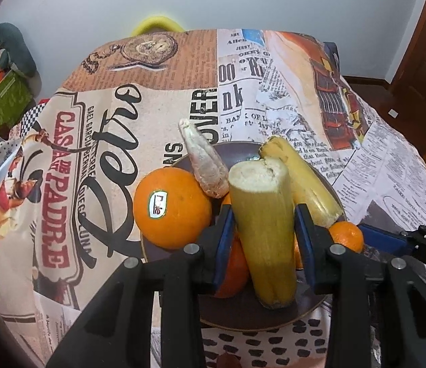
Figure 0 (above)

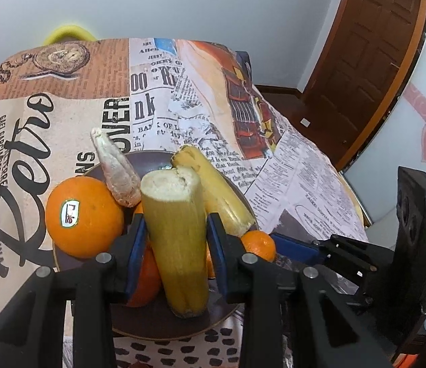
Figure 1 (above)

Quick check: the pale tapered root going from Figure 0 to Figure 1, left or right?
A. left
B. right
A

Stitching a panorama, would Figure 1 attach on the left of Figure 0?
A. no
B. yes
A

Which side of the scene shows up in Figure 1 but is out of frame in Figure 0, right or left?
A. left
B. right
B

